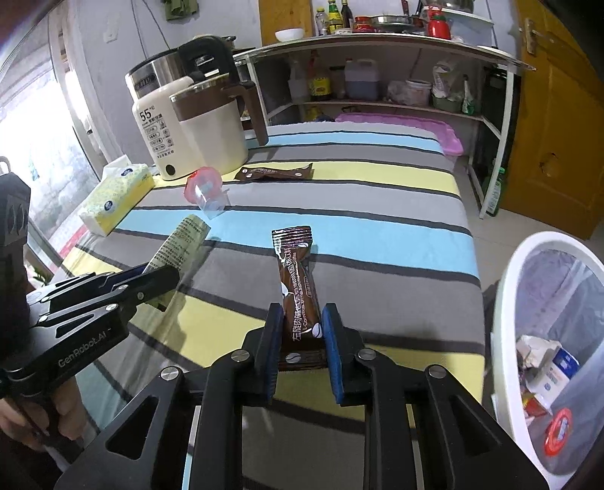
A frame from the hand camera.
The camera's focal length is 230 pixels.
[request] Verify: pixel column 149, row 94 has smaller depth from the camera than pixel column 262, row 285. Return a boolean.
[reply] false
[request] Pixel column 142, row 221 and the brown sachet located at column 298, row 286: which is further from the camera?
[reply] pixel column 142, row 221
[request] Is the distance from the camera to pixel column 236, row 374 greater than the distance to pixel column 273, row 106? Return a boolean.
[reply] false
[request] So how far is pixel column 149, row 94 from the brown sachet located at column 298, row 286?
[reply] approx. 14.1 in
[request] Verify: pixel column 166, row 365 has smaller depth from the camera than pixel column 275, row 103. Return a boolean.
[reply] true
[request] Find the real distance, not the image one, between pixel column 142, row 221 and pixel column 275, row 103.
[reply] approx. 38.6 in
